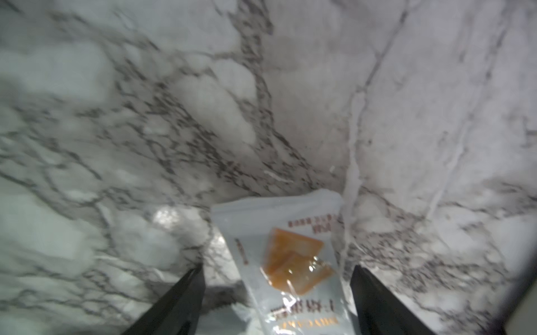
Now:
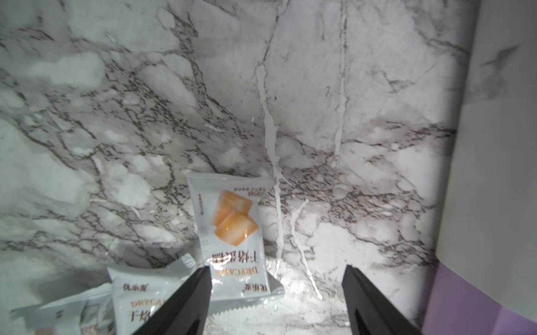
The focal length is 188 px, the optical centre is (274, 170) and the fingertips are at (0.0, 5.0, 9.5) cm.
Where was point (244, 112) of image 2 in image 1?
[322, 158]
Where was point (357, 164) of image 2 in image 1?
[449, 232]
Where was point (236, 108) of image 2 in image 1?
[311, 152]
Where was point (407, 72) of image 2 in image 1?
out of view
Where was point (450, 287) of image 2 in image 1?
out of view
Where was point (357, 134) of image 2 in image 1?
[461, 197]
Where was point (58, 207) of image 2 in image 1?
[50, 263]
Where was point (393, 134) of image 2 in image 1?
[504, 198]
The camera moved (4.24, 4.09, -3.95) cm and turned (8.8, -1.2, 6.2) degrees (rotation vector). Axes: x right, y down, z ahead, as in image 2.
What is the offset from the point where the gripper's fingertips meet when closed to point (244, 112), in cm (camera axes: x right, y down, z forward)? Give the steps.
In image 1: (322, 158)
Lens distortion: small
Without the rotation = (322, 158) rotated by (-8.8, 1.2, -6.2) degrees = (326, 182)
Parallax in x = 326 - 244 = 82 px
Pixels from centre = 326 - 274 = 52 px
Depth = (focal length * move right - pixels from centre * move ahead) / parallax = (188 * 4.24 - 52 * (-3.95)) / 82 = (797.12 - (-205.4)) / 82 = 1002.52 / 82 = 12.2 cm
Right of the camera: about -1.9 cm
Down from the camera: about -3.5 cm
From the fingertips = (right, down, depth) - fingertips = (-1.9, -3.5, 12.2) - (0.0, 5.0, 9.5) = (-1.9, -8.5, 2.7) cm
Between the fingers? no
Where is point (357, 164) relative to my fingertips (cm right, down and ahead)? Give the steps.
In image 1: (449, 232)
Lens distortion: small
Without the rotation = (449, 232) rotated by (-8.8, 1.2, -6.2) degrees = (475, 246)
Parallax in x = 475 - 357 = 118 px
Pixels from centre = 475 - 274 = 201 px
Depth = (focal length * move right - pixels from centre * move ahead) / parallax = (188 * 4.24 - 201 * (-3.95)) / 118 = (797.12 - (-793.95)) / 118 = 1591.07 / 118 = 13.5 cm
Right of the camera = (x - centre x) * depth / focal length = (357 - 274) * 13.5 / 188 = 6.0 cm
Down from the camera = (y - centre y) * depth / focal length = (164 - 170) * 13.5 / 188 = -0.4 cm
From the fingertips = (right, down, depth) - fingertips = (6.0, -0.4, 13.5) - (0.0, 5.0, 9.5) = (6.0, -5.4, 4.0) cm
Between the fingers? no
